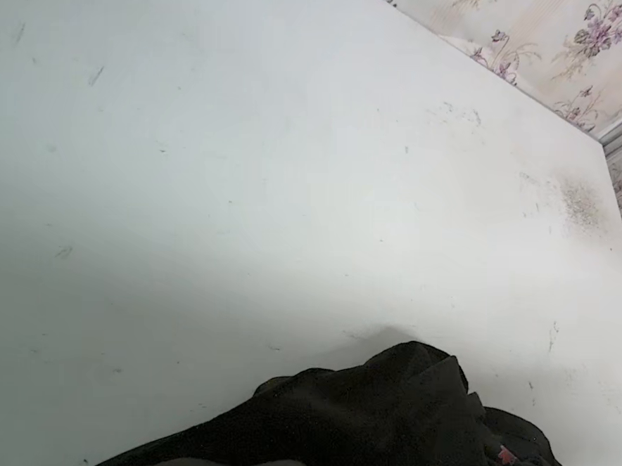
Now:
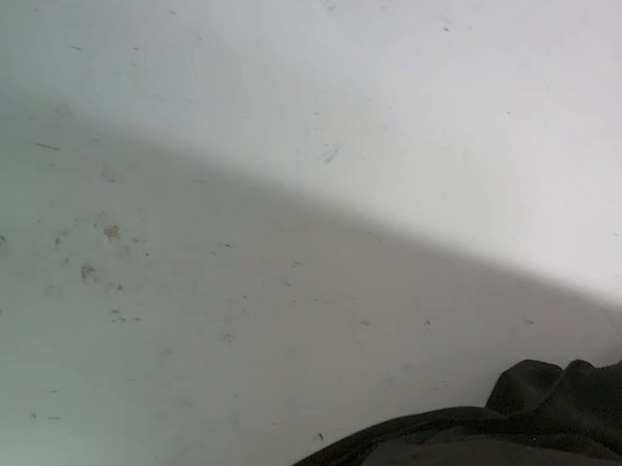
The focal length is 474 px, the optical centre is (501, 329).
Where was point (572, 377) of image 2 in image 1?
[309, 380]
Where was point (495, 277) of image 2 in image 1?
[237, 321]
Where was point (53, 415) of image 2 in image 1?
out of view
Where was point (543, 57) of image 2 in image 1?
[256, 159]
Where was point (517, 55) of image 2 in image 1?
[231, 161]
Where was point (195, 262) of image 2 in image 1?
out of view
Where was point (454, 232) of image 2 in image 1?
[192, 293]
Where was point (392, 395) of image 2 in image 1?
[150, 420]
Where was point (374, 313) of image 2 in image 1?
[124, 362]
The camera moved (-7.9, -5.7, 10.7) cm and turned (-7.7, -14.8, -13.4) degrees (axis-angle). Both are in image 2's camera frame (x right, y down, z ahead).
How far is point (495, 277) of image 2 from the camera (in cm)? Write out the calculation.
Same point in image 1: (237, 321)
Lens distortion: small
With the camera's turn undone = (237, 321) rotated by (7.7, 14.8, 13.4) degrees = (391, 218)
Shift in x = 391 − 495 = -104 px
Pixels from centre = 391 − 501 = -110 px
Depth = (focal length × move right − pixels from centre × move ahead) / shift = (474 × (-7.9) − (-110) × 10.7) / (-104) = (-3744.6 − (-1177)) / (-104) = -2567.6 / (-104) = 24.7 cm
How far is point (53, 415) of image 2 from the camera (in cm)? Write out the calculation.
Same point in image 1: out of view, so can't triangulate
Depth by eye ≈ 14.9 cm
